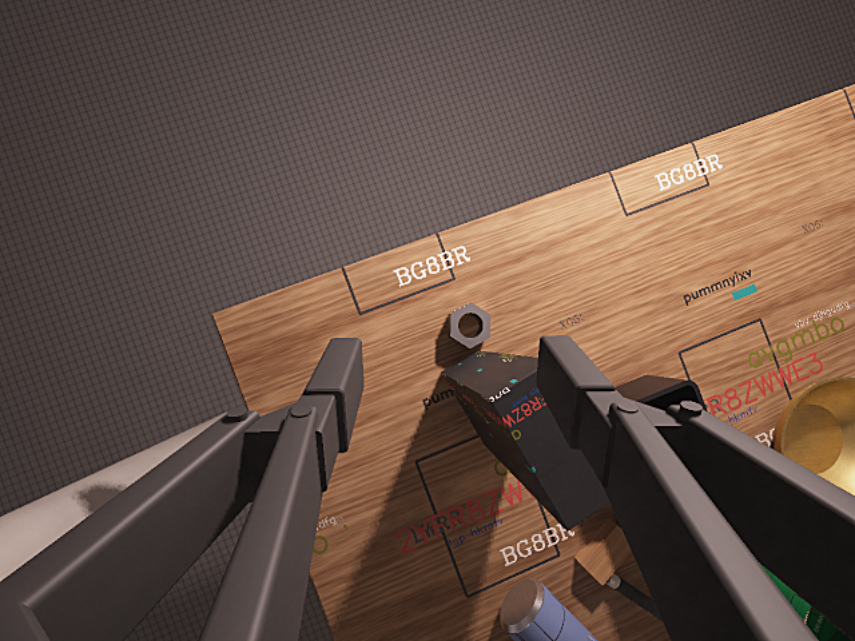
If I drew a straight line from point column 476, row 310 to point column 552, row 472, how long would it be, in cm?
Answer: 21 cm.
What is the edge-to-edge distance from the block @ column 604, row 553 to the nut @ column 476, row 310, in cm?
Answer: 22 cm.
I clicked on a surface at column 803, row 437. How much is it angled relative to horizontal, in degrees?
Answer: 0°.
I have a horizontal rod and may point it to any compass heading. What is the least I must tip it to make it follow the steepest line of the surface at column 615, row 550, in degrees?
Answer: 0°.
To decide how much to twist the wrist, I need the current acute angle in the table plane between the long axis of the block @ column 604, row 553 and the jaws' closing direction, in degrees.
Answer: 45°.
